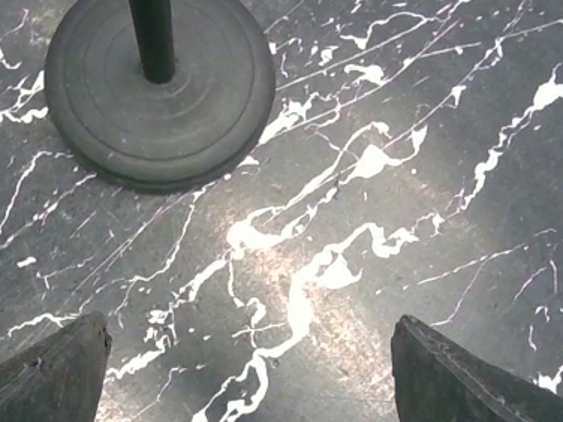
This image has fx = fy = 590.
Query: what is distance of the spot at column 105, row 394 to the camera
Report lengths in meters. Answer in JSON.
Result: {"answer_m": 0.274}
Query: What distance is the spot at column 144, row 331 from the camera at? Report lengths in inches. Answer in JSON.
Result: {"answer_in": 11.1}
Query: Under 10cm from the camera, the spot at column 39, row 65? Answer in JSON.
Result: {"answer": false}
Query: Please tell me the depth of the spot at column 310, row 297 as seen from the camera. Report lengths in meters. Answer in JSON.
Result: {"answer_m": 0.294}
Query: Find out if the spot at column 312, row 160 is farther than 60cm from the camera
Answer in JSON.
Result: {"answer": false}
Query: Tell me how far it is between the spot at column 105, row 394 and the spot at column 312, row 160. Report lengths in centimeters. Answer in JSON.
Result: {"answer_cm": 15.6}
